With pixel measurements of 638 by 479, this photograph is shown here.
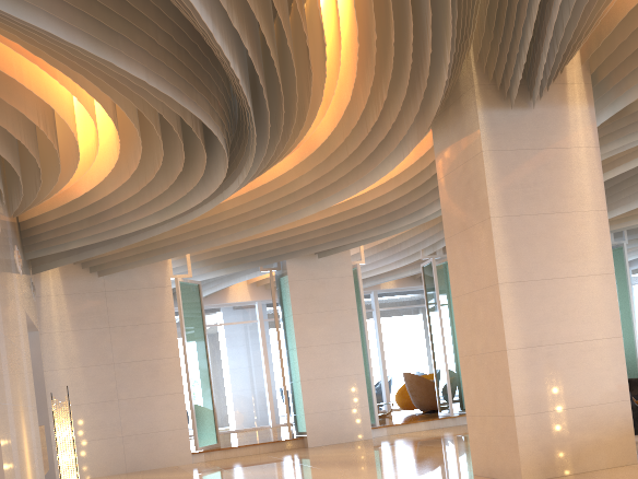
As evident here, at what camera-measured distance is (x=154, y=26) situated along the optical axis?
7.48 m

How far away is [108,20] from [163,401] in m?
11.8

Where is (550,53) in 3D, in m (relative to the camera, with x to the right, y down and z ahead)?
(1.97, -1.58, 8.32)

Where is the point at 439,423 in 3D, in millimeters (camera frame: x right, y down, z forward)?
(2361, 3624, 18821)

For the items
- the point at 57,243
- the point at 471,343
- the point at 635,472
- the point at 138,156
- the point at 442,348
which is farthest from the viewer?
the point at 442,348

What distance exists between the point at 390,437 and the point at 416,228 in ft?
13.1

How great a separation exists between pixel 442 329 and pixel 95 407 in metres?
6.69

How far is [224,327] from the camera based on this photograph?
84.1 feet

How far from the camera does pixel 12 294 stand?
1144cm

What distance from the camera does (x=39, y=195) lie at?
12840mm

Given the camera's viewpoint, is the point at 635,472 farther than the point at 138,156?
No

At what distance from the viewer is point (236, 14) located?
6.96 m

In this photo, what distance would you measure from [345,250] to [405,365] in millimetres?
8692

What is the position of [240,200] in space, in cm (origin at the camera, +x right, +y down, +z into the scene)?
(-109, -53, 1430)

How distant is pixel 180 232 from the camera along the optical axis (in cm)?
1575

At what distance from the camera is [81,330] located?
17.7m

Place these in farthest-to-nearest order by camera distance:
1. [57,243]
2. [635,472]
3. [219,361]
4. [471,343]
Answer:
1. [219,361]
2. [57,243]
3. [471,343]
4. [635,472]

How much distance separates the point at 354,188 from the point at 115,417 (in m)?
7.41

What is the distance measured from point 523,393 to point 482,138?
2416 millimetres

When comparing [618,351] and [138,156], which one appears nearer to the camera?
[618,351]

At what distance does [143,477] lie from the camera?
15.8m

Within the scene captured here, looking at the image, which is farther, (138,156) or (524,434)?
(138,156)

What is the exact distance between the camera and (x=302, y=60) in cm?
1000
